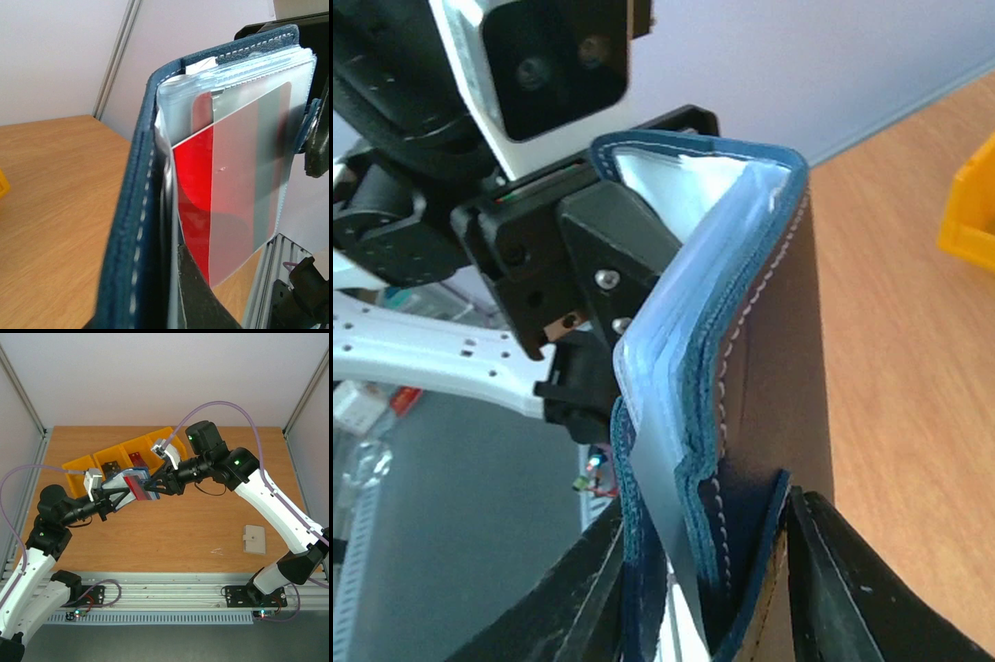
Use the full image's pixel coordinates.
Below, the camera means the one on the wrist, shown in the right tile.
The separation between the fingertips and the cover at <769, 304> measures 4 centimetres.
